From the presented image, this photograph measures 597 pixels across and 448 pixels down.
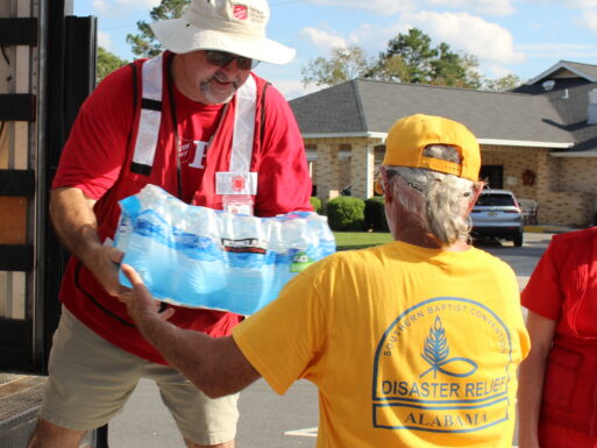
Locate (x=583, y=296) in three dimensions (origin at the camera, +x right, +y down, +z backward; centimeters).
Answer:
(90, 23, -342)

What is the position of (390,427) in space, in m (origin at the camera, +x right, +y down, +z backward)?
(0.18, 0.41, -2.15)

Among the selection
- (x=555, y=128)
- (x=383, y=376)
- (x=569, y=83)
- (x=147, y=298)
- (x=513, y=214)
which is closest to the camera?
(x=383, y=376)

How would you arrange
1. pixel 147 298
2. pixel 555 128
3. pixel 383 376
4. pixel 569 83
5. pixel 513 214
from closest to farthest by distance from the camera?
pixel 383 376 < pixel 147 298 < pixel 513 214 < pixel 555 128 < pixel 569 83

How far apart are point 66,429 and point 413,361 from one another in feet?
5.27

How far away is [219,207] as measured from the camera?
131 inches

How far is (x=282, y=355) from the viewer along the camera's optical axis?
216cm

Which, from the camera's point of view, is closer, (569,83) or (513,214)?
(513,214)

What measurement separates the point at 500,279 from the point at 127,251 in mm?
1114

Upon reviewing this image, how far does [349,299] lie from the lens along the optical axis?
2.16 m

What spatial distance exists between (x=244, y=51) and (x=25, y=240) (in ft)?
6.11

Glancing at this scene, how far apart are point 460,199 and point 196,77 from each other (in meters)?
1.25

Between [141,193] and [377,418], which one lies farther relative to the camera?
[141,193]

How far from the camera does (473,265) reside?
2265 mm

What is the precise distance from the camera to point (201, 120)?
3356mm

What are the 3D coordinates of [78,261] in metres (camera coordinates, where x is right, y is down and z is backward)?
(-0.71, 0.12, -3.31)

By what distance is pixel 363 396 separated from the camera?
216 centimetres

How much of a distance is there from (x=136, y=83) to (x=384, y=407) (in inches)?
61.7

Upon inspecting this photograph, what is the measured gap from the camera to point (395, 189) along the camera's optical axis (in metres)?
2.28

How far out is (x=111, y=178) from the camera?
3.25 metres

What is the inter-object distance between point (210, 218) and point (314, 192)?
1432 inches

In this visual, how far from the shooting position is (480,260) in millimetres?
2318

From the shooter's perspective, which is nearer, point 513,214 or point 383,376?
point 383,376
